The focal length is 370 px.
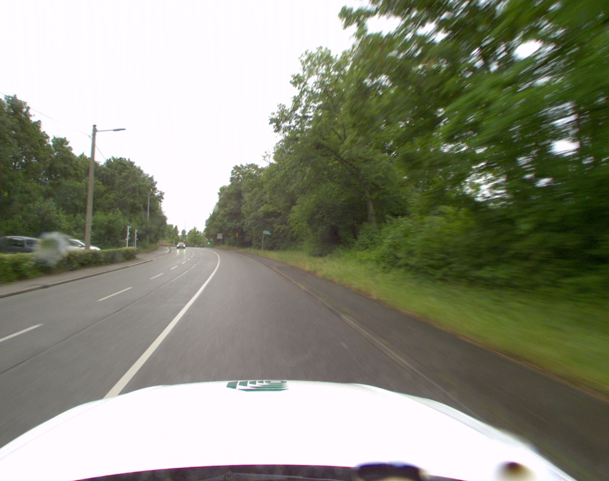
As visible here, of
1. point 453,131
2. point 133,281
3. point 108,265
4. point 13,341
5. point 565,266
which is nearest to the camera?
point 13,341

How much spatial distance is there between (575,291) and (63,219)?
126 feet

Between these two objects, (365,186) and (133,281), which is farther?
(365,186)

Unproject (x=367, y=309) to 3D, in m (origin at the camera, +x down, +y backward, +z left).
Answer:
(1.42, -7.93, -1.26)

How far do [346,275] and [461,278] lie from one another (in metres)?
3.49

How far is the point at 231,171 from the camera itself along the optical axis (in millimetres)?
74208

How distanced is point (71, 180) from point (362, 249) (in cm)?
3809

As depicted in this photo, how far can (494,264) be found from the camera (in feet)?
33.8

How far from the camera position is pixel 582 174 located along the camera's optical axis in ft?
18.4

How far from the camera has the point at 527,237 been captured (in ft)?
28.4

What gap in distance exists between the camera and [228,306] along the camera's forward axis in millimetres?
8770

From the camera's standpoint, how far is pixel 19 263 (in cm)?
1269

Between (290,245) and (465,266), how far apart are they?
3380 centimetres

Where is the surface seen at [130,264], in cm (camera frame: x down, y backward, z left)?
(164, -2390, 1203)

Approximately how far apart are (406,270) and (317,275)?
11.4ft

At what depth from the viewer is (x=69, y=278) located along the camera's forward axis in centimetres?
1437

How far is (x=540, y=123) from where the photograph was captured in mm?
5566

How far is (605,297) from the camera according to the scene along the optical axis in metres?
7.53

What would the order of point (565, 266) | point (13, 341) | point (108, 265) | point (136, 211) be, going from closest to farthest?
point (13, 341)
point (565, 266)
point (108, 265)
point (136, 211)

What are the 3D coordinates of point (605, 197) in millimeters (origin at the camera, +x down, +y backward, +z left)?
(-797, -7780, -5512)

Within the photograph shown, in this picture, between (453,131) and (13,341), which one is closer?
(13,341)

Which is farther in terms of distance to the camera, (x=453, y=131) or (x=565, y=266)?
(x=565, y=266)

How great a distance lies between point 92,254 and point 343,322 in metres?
18.3
